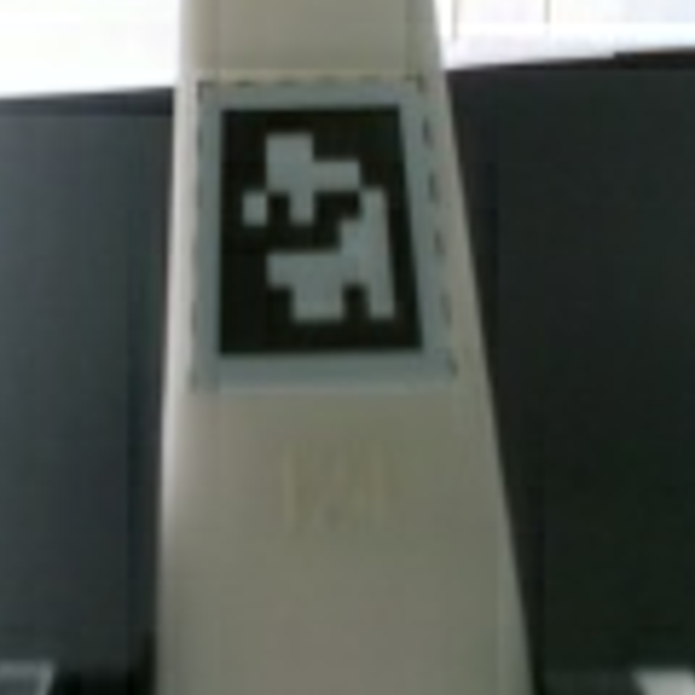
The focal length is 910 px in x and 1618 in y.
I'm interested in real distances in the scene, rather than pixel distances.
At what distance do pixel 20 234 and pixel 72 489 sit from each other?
0.080 metres

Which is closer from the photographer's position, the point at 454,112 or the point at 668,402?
the point at 454,112

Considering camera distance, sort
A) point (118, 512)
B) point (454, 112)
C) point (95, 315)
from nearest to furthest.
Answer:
point (454, 112)
point (95, 315)
point (118, 512)

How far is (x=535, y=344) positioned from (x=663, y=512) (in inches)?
3.07

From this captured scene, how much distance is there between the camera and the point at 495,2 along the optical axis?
203mm

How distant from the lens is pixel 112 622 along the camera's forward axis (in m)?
0.385

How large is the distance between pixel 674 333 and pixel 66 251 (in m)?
0.195

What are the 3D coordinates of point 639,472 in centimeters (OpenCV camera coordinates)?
(10.4, 2.5, 33.9)

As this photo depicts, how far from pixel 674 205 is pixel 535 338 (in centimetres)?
4.9

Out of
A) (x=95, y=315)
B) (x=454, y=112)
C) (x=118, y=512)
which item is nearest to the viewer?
(x=454, y=112)

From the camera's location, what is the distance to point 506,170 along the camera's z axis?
0.887 ft

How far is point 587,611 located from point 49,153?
23.7 cm

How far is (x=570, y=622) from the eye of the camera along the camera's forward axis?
0.385 meters

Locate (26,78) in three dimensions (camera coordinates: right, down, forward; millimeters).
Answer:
(-76, -36, 209)

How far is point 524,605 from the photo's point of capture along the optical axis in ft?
1.243

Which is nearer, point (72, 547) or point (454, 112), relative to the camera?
point (454, 112)

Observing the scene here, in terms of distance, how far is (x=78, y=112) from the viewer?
257 millimetres

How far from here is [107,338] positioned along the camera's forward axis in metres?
0.302

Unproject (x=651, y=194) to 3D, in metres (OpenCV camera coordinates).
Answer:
(0.089, -0.026, 0.276)

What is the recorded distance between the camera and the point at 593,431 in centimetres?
32.7

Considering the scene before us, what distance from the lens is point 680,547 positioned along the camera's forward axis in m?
0.361

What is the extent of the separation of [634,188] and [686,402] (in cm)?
6.6

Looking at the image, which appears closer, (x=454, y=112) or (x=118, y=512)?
(x=454, y=112)
